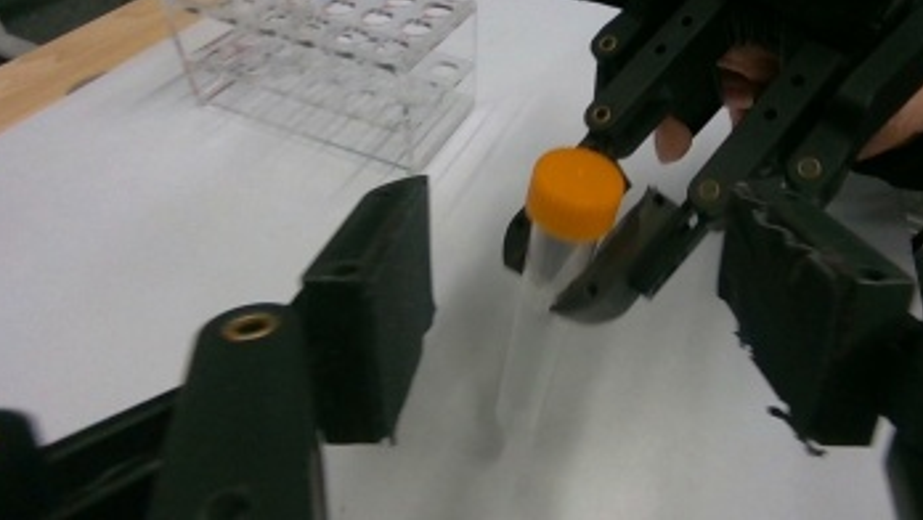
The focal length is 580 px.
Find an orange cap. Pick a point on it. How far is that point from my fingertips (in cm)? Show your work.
Where the fingertips would meet: at (574, 240), depth ≈ 11.4 cm
Orange cap: at (576, 184), depth ≈ 12.7 cm
Forward = object depth - fingertip depth = 12.7 - 11.4 = 1.3 cm
Right of the fingertips ≈ 0.2 cm
Down from the fingertips ≈ -1.1 cm
Total distance = √(forward² + right² + down²) = √(1.3² + 0.2² + (-1.1)²) = 1.7 cm
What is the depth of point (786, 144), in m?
0.14
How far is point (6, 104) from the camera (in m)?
0.37
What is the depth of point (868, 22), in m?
0.13
